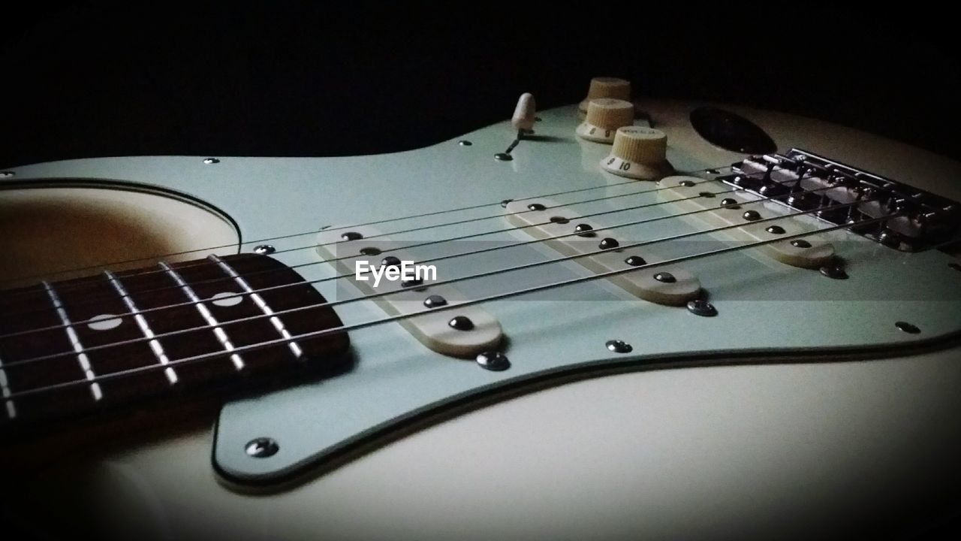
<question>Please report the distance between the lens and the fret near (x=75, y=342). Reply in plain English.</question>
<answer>The camera is 321 millimetres from the fret near (x=75, y=342).</answer>
